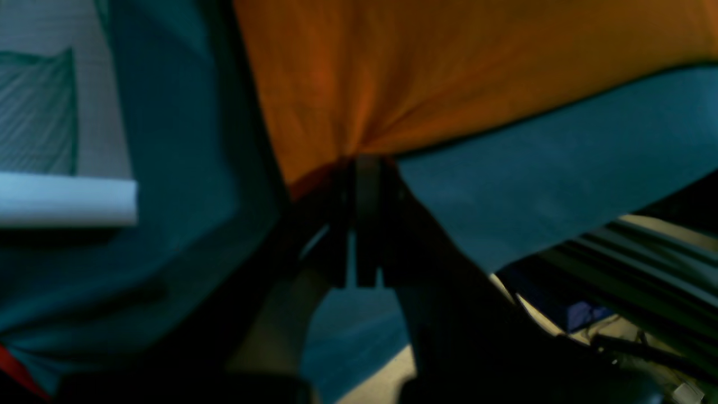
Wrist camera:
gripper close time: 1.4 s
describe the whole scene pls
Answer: A dark gripper reaches in from the bottom and its tips meet a bunched piece of orange fabric. The fabric lies on a teal surface, with a pale-edged object at the left. Dark striped material and some clutter are at the lower right.
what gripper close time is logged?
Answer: The logged gripper close time is 1.4 s.
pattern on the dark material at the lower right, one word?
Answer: Striped
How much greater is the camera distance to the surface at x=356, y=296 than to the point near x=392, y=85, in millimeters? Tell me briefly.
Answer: I'd say 27 mm.
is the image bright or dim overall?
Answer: It's dim, with the lower middle almost black.
